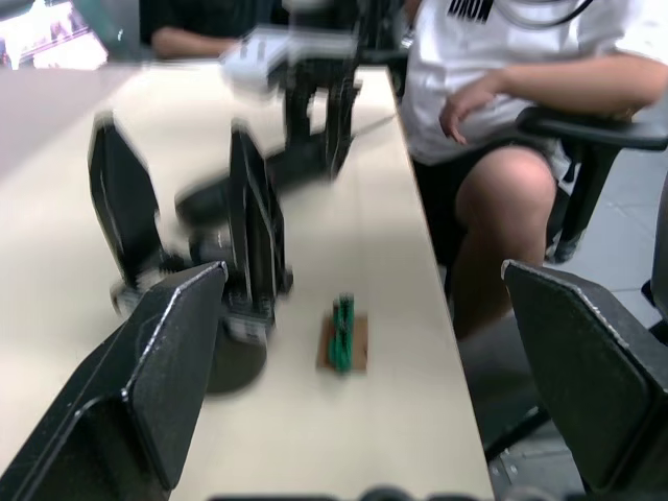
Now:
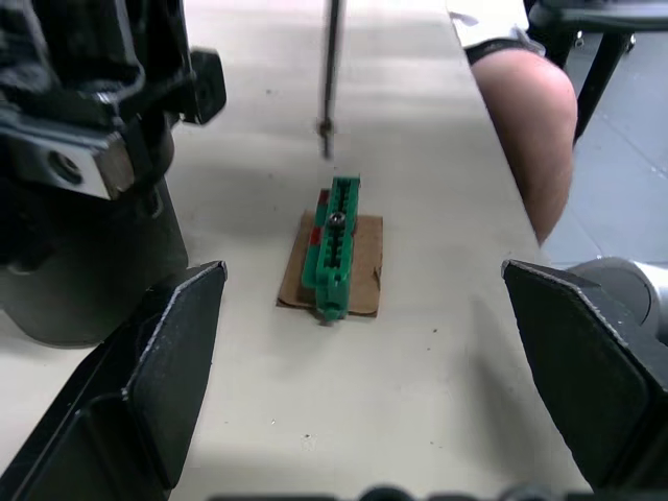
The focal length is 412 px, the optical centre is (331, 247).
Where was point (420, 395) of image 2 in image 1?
[388, 410]
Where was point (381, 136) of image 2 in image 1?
[364, 255]
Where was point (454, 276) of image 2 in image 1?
[406, 347]
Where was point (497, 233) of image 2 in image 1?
[431, 320]
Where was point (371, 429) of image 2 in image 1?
[366, 427]
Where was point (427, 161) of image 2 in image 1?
[392, 272]
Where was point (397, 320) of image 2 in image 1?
[377, 374]
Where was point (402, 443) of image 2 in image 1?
[380, 432]
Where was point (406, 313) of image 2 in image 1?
[381, 370]
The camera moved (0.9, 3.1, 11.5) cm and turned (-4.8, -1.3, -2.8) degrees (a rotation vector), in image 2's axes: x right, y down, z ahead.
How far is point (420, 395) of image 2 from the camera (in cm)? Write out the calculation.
Match in image 1: (388, 410)
Lens distortion: small
Corrected for the turn = (388, 410) rotated by (4.8, 1.3, 2.8) degrees = (389, 374)
Shift in x = 389 - 420 = -31 px
Pixels from centre = 389 - 331 = 58 px
Depth = (focal length · move right - pixels from centre · move ahead) / shift = (412 · 0.9 - 58 · 11.5) / (-31) = (370.8 - 667) / (-31) = -296.2 / (-31) = 9.6 cm
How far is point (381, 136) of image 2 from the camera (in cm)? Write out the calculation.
Match in image 1: (364, 255)
Lens distortion: small
Corrected for the turn = (364, 255) rotated by (4.8, 1.3, 2.8) degrees = (374, 222)
Shift in y = 222 - 136 = 86 px
Pixels from centre = 222 - 247 = -25 px
Depth = (focal length · move down - pixels from centre · move ahead) / shift = (412 · 3.1 - (-25) · 11.5) / 86 = (1277.2 - (-287.5)) / 86 = 1564.7 / 86 = 18.2 cm
